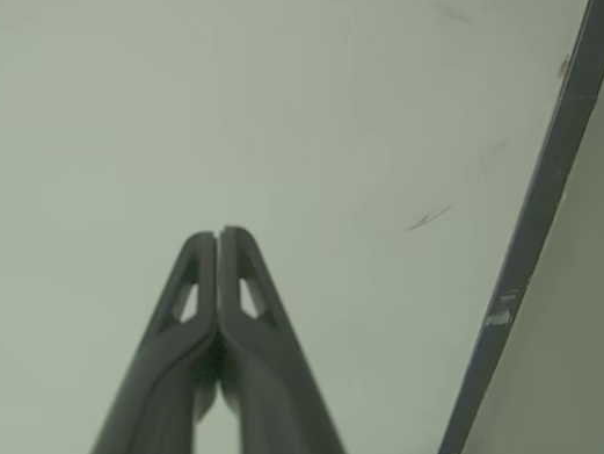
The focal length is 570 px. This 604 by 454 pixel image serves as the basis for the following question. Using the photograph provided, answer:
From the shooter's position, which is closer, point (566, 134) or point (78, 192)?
point (78, 192)

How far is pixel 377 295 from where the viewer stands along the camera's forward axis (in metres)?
0.801

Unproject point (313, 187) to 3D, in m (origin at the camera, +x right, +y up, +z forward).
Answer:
(0.013, 0.044, 0.658)

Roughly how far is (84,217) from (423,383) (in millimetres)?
613

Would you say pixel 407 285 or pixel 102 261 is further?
pixel 407 285

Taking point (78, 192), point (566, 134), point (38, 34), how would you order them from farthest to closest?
point (566, 134) > point (78, 192) > point (38, 34)

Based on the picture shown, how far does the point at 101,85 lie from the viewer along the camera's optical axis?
1.681ft

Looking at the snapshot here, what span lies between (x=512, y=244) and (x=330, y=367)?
0.302m

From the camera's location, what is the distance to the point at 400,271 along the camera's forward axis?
782mm

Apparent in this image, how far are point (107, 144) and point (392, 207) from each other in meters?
0.340

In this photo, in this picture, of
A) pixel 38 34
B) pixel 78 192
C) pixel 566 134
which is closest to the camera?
pixel 38 34

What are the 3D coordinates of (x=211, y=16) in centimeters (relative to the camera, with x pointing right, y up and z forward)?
(-7.9, 18.7, 50.5)

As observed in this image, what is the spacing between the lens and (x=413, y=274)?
794mm

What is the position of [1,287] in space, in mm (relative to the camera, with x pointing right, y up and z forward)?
(-350, -71, 629)

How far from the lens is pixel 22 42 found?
18.41 inches

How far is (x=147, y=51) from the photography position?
0.507 metres

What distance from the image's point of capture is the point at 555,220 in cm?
77.9

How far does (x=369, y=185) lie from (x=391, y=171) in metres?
0.028

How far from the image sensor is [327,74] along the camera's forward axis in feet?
1.884

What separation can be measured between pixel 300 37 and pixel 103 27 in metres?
0.181

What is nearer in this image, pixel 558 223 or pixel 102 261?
pixel 102 261

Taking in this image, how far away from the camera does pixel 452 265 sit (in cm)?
80.1

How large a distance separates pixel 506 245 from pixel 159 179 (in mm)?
464
